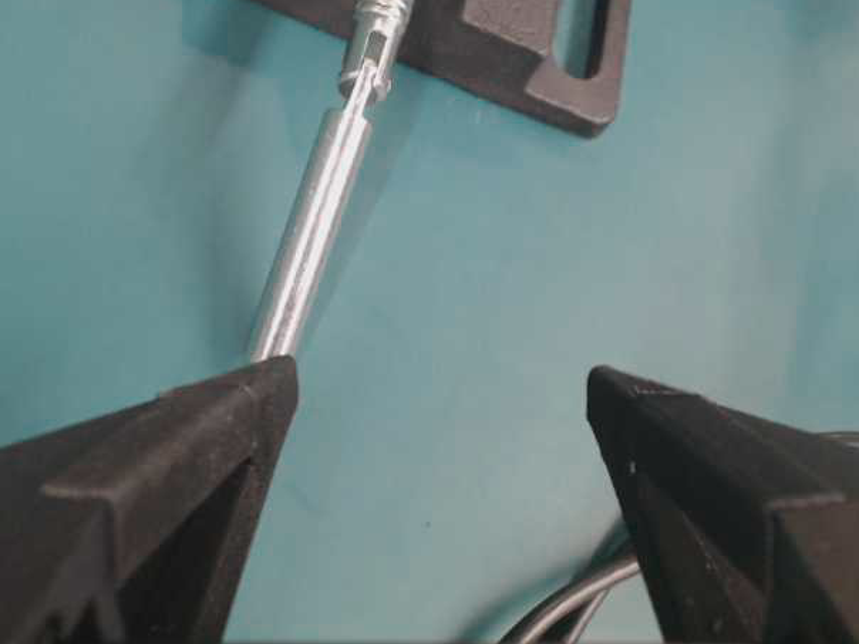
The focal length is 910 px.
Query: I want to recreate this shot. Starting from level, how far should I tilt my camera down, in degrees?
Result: 61 degrees
